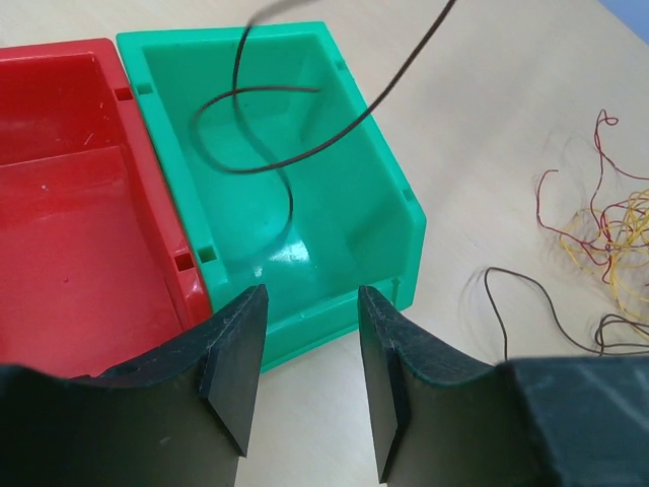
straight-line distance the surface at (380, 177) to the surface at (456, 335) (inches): 5.4
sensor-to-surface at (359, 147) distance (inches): 9.2
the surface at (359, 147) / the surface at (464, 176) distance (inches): 5.9
